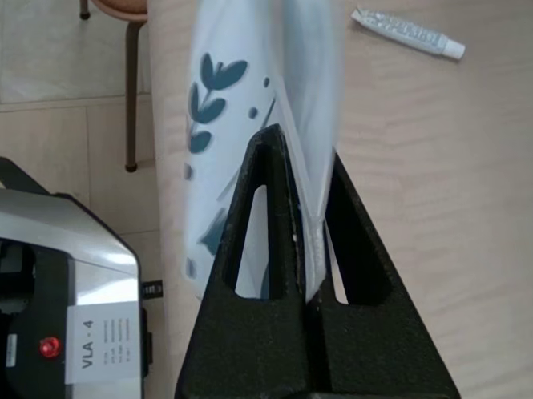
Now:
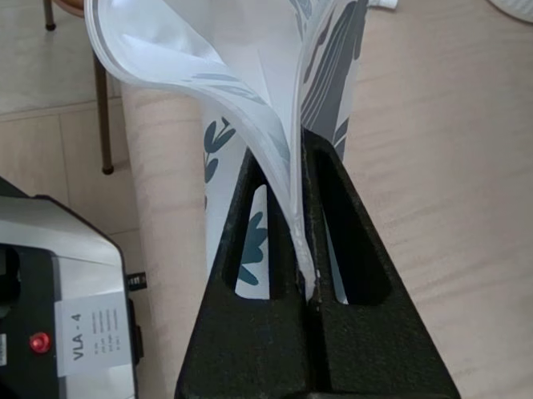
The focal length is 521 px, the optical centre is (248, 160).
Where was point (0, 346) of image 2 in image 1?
[10, 347]
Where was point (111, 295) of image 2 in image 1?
[124, 304]
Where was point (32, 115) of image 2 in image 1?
[59, 105]
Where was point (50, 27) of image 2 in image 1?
[84, 16]
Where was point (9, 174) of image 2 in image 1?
[32, 164]
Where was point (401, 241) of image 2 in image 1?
[449, 331]
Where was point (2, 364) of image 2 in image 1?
[10, 365]
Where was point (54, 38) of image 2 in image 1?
[88, 28]
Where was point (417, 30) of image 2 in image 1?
[482, 85]
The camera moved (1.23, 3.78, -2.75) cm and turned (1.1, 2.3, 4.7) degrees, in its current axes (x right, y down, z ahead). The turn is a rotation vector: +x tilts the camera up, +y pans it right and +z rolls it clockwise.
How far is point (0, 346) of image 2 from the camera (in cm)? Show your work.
In image 1: (10, 347)
Lens distortion: small
Without the rotation = (10, 347) rotated by (-1.1, -2.3, -4.7) degrees = (-1, 382)
Parallax in y = 382 - 346 = 36 px
Pixels from centre = 382 - 160 = 222 px
Depth = (focal length * move down - pixels from centre * move ahead) / parallax = (521 * 3.78 - 222 * (-2.75)) / 36 = (1969.38 - (-610.5)) / 36 = 2579.88 / 36 = 71.7 cm
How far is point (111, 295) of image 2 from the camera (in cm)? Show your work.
In image 1: (124, 304)
Lens distortion: small
Without the rotation = (124, 304) rotated by (-1.1, -2.3, -4.7) degrees = (114, 327)
Parallax in y = 327 - 295 = 32 px
Pixels from centre = 327 - 160 = 167 px
Depth = (focal length * move down - pixels from centre * move ahead) / parallax = (521 * 3.78 - 167 * (-2.75)) / 32 = (1969.38 - (-459.25)) / 32 = 2428.63 / 32 = 75.9 cm
